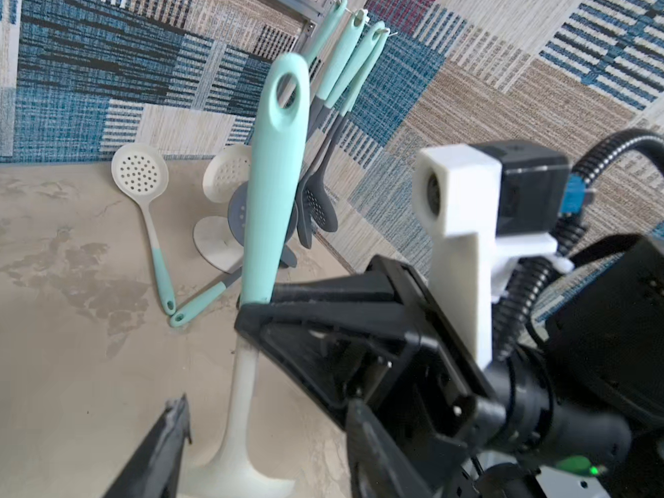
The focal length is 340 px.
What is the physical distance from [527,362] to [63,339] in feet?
1.371

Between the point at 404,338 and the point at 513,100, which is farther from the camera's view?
the point at 513,100

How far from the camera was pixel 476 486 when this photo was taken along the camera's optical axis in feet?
1.482

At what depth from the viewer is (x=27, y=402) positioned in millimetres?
281

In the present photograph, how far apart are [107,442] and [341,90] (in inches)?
17.64

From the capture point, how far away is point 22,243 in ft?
1.188

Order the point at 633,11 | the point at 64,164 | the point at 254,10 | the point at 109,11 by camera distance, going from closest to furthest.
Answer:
the point at 109,11, the point at 64,164, the point at 633,11, the point at 254,10

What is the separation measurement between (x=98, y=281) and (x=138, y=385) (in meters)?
0.143

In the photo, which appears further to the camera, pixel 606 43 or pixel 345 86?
pixel 606 43

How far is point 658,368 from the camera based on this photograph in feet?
0.585

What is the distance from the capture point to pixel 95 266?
408 millimetres

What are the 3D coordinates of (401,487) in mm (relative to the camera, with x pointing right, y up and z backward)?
(12, -43, -73)

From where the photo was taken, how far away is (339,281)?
18.8 cm

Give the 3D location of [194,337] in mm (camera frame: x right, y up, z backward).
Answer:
(-189, -112, -438)

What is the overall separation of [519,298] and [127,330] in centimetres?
40.5

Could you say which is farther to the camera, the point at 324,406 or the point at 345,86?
the point at 345,86

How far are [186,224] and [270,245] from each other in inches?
19.10

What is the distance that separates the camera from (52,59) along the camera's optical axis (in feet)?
1.337

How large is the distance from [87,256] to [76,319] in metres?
0.095

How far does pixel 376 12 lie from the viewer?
698mm

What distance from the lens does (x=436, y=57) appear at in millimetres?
667

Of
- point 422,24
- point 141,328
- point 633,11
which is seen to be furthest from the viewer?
point 422,24

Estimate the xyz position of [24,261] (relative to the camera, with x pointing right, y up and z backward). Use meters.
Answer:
(-0.376, -0.016, -0.352)
